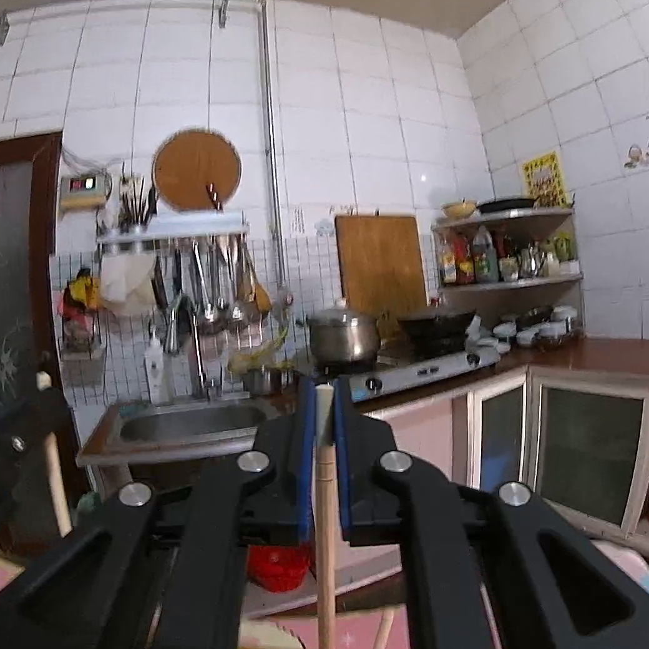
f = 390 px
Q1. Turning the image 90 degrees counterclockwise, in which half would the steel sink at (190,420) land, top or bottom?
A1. Bottom.

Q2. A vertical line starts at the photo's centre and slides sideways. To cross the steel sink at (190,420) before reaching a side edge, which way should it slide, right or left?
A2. Left.

